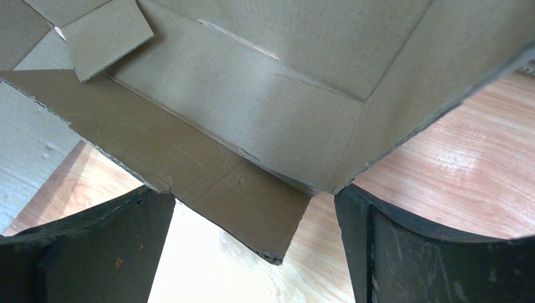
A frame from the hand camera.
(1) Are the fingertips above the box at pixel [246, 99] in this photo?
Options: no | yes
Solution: no
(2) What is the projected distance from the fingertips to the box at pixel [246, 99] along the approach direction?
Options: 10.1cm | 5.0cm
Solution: 5.0cm
